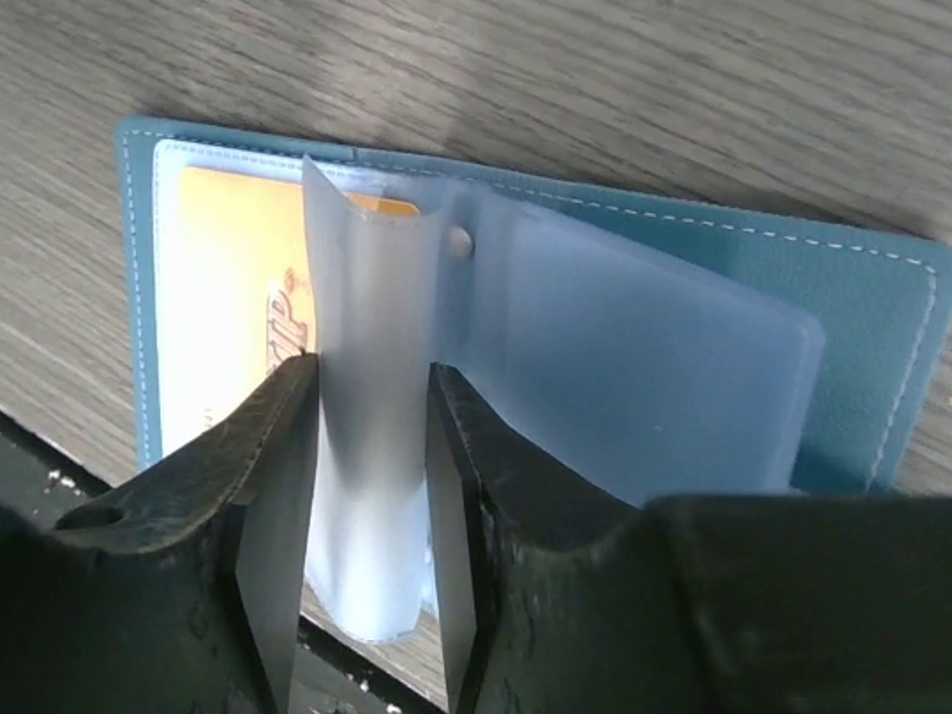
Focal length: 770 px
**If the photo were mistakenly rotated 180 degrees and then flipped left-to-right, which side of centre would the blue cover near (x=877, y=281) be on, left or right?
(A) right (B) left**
A

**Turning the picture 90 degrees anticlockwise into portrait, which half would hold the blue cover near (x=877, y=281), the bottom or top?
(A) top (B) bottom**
A

